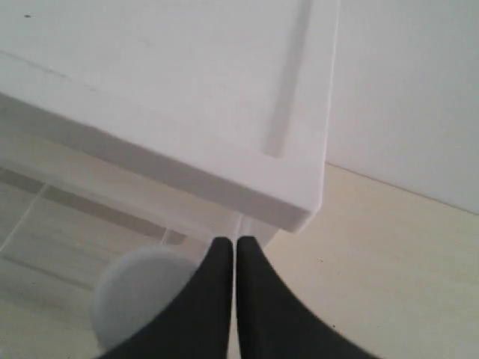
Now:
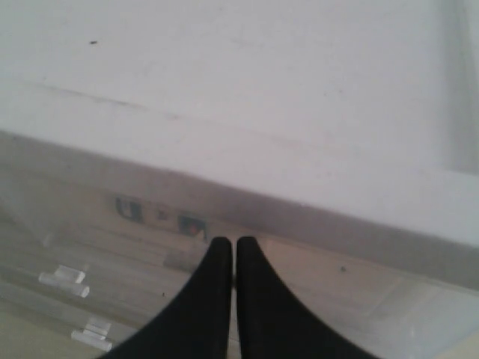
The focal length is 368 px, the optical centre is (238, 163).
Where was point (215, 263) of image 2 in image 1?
on the gripper
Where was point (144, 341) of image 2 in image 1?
on the gripper
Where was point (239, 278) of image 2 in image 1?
on the gripper
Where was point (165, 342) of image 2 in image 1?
on the gripper
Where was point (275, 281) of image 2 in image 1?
on the gripper
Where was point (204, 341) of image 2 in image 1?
on the gripper
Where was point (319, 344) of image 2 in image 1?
on the gripper
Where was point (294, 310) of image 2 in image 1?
on the gripper
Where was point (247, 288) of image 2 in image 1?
on the gripper
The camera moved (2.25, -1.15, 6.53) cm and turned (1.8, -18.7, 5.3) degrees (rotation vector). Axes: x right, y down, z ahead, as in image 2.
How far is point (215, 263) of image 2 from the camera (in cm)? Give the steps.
Same point in image 1: it moves with the camera, so can't triangulate
Depth ≈ 9.6 cm
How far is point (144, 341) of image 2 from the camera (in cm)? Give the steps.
Same point in image 1: it moves with the camera, so can't triangulate
Depth ≈ 6.3 cm
